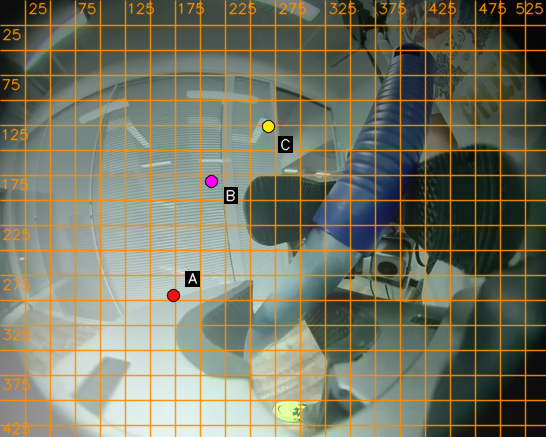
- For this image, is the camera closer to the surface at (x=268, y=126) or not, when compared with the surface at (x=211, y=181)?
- no
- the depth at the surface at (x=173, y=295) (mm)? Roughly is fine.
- roughly 865 millimeters
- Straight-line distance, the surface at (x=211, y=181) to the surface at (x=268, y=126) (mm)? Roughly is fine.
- roughly 810 millimeters
